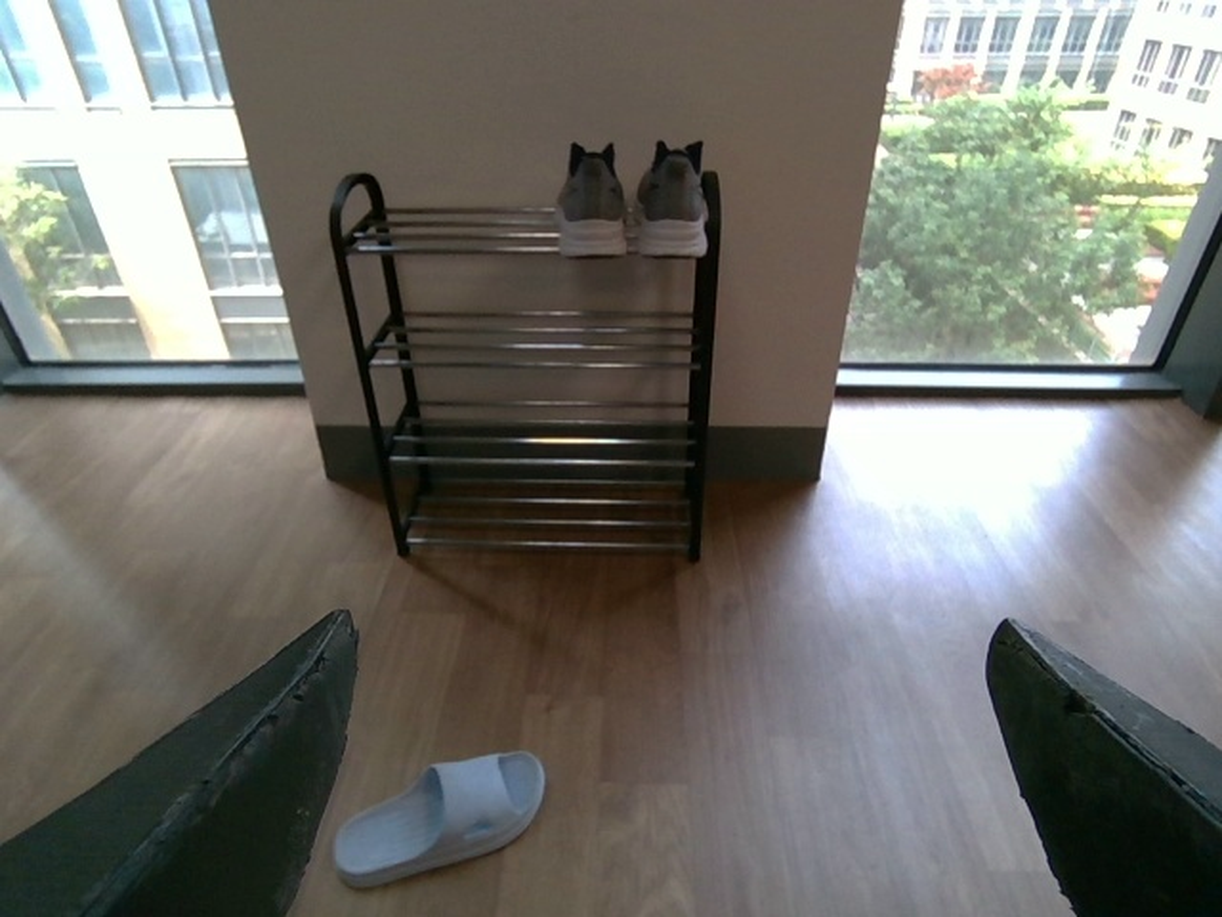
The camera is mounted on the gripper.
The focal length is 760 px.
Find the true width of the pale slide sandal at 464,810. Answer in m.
That'd be about 0.10 m.
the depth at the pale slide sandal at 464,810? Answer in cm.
The pale slide sandal at 464,810 sits about 78 cm away.
